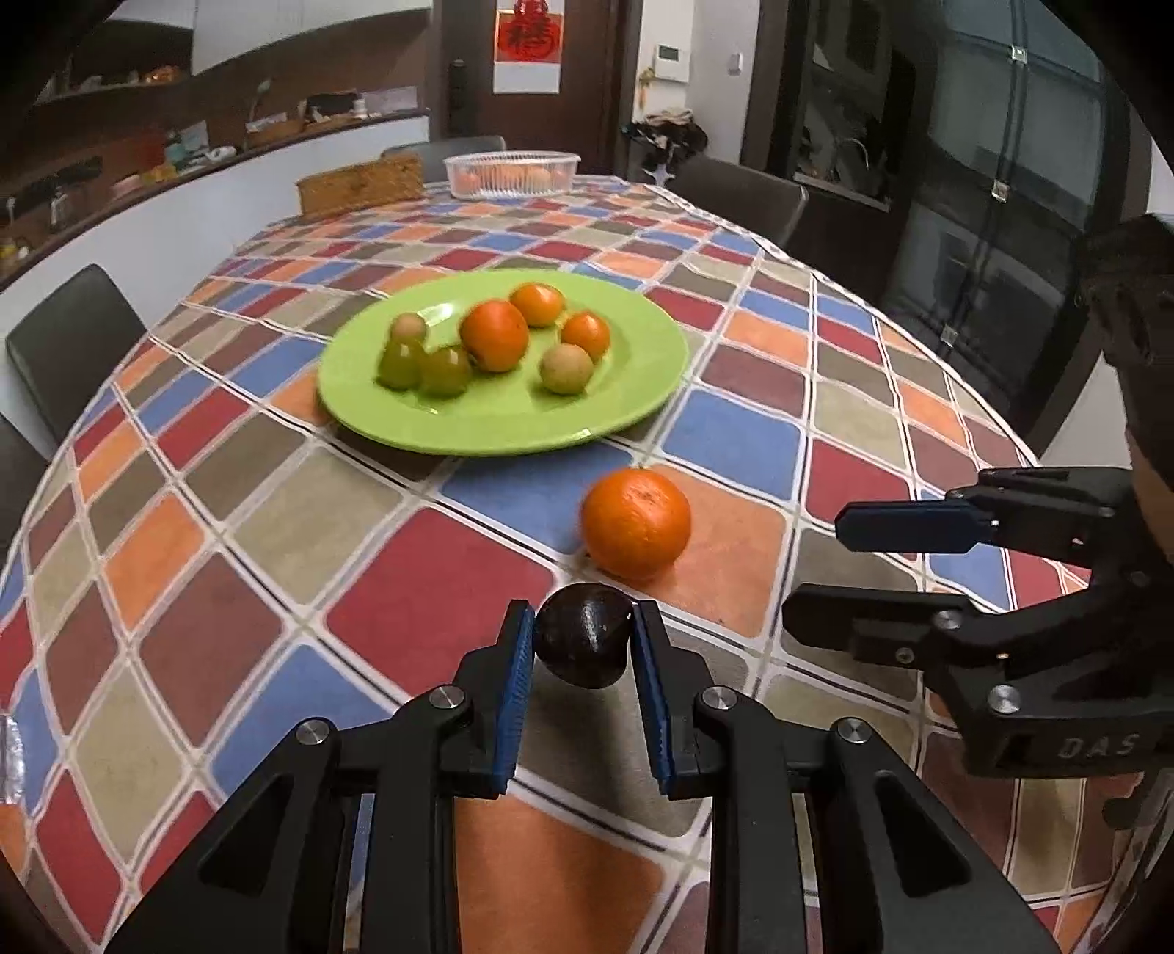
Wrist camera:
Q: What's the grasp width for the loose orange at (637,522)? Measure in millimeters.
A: 38 millimeters.
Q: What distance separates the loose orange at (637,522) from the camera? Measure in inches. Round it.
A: 6 inches.
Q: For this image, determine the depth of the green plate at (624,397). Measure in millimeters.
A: 217 millimeters.
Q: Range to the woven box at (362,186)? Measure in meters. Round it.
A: 0.63 meters.
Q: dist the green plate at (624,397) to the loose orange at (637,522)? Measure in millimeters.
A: 91 millimeters.
